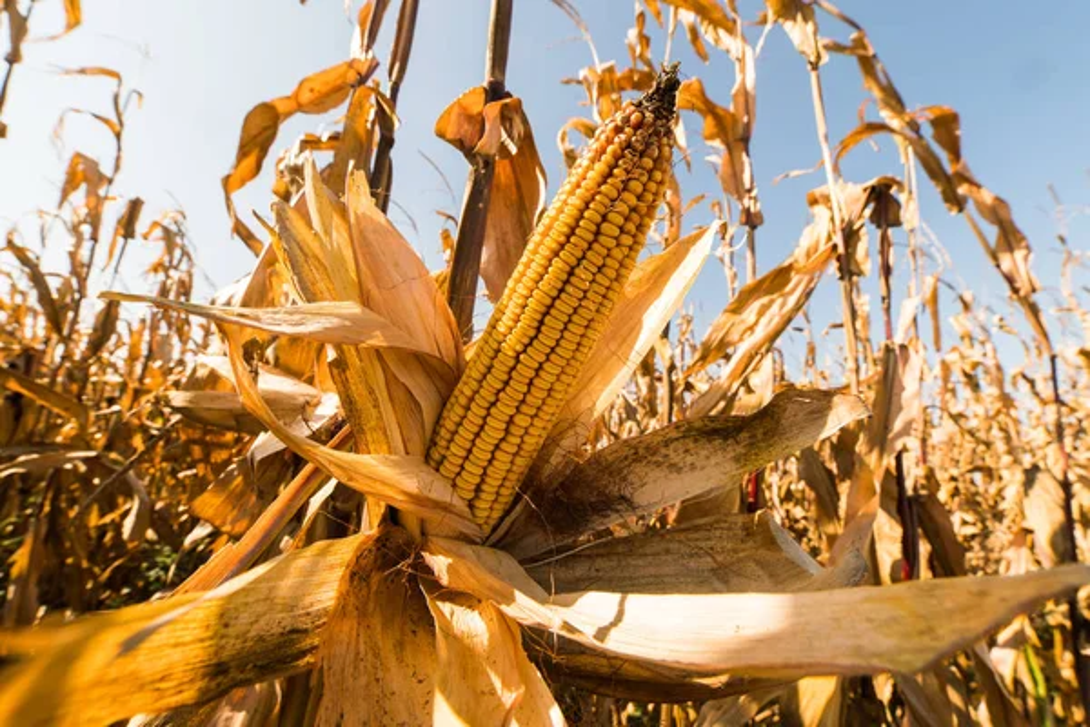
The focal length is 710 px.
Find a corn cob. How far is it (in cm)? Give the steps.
Position in the image: (554, 306)
Opposite edges: (460, 495), (674, 66)
Apparent span = sqrt((674 - 460)^2 + (495 - 66)^2) = 479 px
Physical span: about 17.9 cm
Distance from the camera = focal length * physical span / apparent span = 710 * 17.9 / 479 = 26.5 cm
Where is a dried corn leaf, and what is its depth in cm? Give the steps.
Position in the image: (676, 466)
Opposite edges: (502, 538), (854, 397)
Apparent span = sqrt((854 - 502)^2 + (538 - 397)^2) = 379 px
Physical span: about 15.7 cm
Distance from the camera = focal length * physical span / apparent span = 710 * 15.7 / 379 = 29.4 cm
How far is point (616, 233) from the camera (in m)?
0.26
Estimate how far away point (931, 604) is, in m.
0.17
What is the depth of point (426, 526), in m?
0.27
